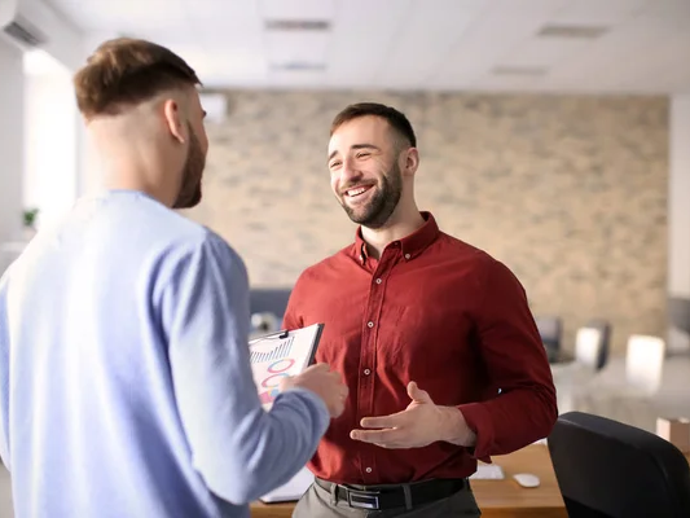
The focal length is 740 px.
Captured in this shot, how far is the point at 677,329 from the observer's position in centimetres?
1055

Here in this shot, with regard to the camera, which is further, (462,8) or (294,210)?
(294,210)

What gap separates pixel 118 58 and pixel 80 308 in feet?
1.19

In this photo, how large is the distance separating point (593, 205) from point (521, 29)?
14.3ft

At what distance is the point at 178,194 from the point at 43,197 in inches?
301

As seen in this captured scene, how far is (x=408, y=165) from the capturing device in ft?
5.84

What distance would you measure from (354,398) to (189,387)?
28.1 inches

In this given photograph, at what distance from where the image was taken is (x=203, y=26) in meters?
7.18

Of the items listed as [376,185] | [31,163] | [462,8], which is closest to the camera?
[376,185]

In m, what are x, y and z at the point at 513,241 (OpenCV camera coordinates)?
(2.45, -0.25, 10.68)

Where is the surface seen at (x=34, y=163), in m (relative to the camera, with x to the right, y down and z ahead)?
(-3.40, -1.04, 8.12)

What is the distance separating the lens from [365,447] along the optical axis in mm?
1596

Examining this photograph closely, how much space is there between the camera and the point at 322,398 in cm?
113

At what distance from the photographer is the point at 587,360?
21.0ft

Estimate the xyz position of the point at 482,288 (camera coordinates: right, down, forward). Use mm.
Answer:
(306, 65, 1640)

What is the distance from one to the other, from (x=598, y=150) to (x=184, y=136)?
10501mm

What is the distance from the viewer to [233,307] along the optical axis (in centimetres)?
101

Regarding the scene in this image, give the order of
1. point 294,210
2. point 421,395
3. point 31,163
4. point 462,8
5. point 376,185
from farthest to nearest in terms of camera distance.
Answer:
point 294,210, point 31,163, point 462,8, point 376,185, point 421,395

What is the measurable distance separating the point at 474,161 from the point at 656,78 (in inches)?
103

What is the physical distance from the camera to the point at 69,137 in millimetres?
7751

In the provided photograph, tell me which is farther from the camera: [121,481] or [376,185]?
[376,185]

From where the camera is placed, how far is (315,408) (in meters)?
1.10
